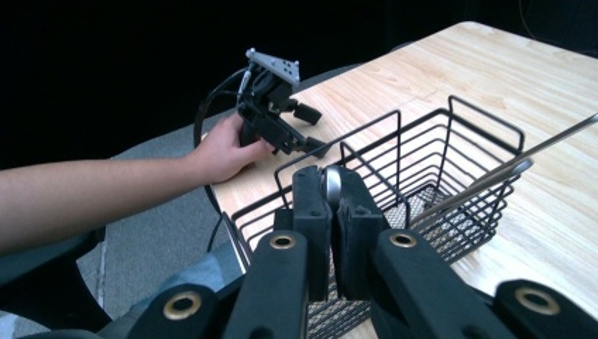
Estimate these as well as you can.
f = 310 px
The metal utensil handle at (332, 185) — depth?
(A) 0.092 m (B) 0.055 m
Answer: (A)
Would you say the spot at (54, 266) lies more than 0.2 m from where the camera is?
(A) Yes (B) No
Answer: (A)
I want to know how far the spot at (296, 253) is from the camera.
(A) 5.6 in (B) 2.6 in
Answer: (B)
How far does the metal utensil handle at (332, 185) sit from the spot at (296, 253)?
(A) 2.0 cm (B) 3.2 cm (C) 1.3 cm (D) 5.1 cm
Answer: (B)
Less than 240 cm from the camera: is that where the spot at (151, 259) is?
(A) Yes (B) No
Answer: (A)
